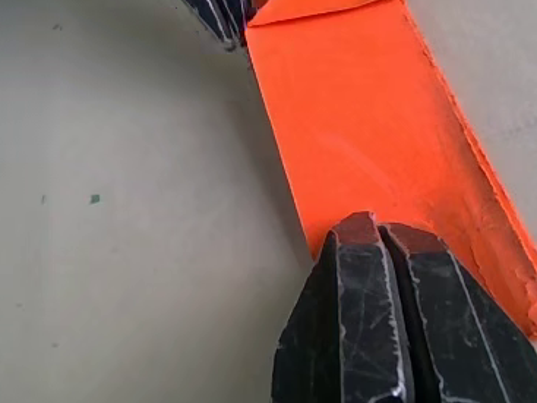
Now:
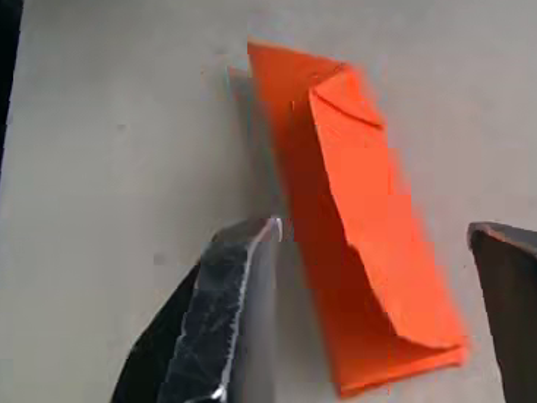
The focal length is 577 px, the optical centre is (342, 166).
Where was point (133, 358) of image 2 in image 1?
on the gripper
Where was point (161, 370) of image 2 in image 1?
on the gripper
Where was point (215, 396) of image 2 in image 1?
on the gripper
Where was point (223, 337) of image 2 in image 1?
on the gripper
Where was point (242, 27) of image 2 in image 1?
out of view
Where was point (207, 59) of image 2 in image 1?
out of view
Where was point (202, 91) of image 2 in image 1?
out of view
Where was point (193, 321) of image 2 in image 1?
on the gripper
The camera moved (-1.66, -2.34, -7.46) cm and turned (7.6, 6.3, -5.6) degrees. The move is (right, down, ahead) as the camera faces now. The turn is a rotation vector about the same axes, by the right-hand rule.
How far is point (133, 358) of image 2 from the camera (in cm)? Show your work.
Match in image 1: it moves with the camera, so can't triangulate
Depth by eye ~ 6.6 cm
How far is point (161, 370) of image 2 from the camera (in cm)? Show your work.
Match in image 1: it moves with the camera, so can't triangulate
Depth by eye ~ 6.2 cm
